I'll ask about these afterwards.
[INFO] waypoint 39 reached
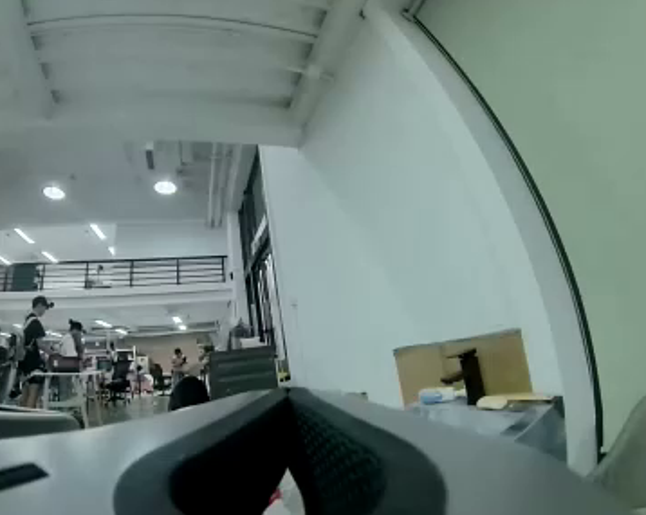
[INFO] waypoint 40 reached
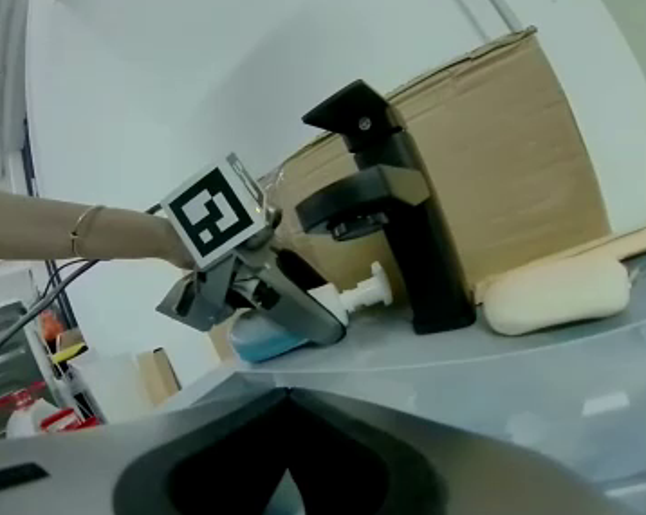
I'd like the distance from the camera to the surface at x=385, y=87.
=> ~0.28 m.
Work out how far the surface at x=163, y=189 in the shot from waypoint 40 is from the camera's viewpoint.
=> ~0.52 m.
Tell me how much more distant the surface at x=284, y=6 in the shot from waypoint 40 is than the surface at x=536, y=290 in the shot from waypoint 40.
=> ~0.16 m.
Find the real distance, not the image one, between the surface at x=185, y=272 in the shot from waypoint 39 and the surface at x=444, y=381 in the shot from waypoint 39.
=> ~4.92 m.
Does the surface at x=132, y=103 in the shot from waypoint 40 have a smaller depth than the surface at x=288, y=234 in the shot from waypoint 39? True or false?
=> True.
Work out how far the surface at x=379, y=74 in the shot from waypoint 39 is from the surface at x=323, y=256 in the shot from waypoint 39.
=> ~1.20 m.
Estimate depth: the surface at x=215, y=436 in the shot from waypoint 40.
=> ~0.07 m.
